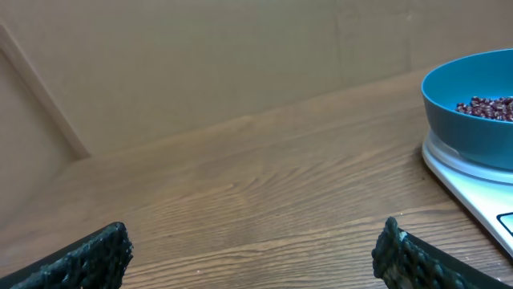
Are the jaws nearer the deep round blue bowl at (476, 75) or the white kitchen scale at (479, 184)?
A. the white kitchen scale
B. the deep round blue bowl
Answer: A. the white kitchen scale
